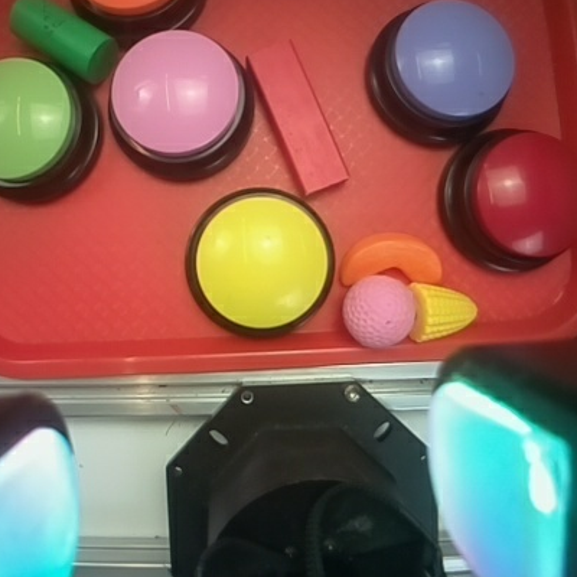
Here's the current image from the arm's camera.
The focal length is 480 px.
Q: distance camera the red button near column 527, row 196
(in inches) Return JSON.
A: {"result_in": 10.2}
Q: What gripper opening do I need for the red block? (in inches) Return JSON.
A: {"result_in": 1.1}
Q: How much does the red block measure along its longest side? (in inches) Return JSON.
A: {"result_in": 3.6}
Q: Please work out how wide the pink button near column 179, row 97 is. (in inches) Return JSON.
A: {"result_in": 2.9}
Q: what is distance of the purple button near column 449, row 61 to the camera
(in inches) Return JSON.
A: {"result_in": 10.3}
